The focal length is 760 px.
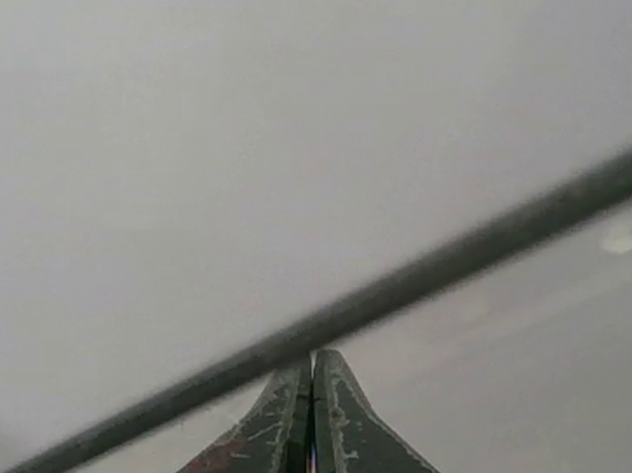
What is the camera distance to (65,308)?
65.1 centimetres

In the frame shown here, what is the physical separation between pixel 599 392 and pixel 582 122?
0.599ft

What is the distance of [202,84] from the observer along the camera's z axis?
532 mm

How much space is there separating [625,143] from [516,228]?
85 mm

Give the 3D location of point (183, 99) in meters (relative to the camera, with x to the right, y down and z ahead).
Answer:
(-0.094, -0.097, 0.541)

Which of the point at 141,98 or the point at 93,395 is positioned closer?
the point at 141,98

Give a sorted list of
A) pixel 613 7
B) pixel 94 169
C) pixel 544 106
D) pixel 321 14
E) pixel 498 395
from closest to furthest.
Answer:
pixel 613 7 < pixel 544 106 < pixel 321 14 < pixel 498 395 < pixel 94 169

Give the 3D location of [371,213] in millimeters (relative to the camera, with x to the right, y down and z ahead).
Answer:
(38, -16, 518)

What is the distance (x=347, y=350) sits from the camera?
1.843ft

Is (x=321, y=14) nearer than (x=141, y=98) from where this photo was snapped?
Yes

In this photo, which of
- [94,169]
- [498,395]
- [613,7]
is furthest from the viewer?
[94,169]

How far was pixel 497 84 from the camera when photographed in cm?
45.8

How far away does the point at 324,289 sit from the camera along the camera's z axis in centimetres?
55.1

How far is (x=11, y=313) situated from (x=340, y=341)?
1.026ft

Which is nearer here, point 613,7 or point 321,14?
point 613,7

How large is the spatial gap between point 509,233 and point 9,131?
0.397 m

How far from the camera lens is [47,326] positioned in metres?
0.664

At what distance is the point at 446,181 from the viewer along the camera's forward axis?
49.0 centimetres

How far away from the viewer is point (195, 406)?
63.5 centimetres

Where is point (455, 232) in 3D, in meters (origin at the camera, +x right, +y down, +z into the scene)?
(0.093, -0.003, 0.500)

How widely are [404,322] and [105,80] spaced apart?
280 millimetres

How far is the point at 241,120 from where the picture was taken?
0.530 meters

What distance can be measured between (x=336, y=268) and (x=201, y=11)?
0.655 feet
